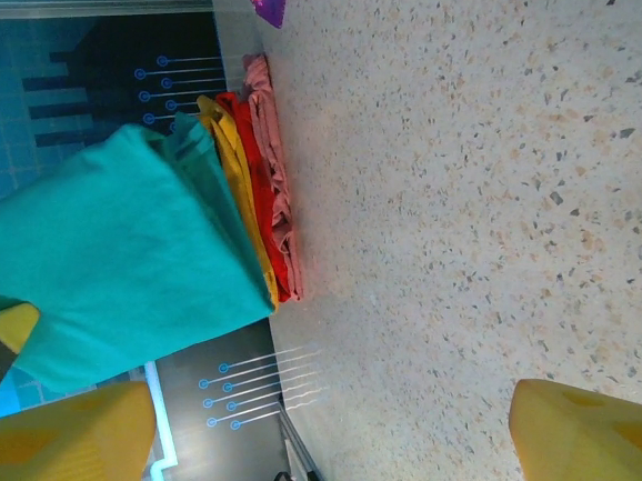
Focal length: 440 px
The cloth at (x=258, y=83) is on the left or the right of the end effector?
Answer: left
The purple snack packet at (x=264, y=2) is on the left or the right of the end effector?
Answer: left
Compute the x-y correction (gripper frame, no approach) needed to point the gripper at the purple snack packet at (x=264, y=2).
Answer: 5.1 cm left, 9.1 cm up
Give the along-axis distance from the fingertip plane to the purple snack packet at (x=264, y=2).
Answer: 32.9 cm
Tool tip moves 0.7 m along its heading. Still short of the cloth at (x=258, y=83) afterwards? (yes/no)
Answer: no
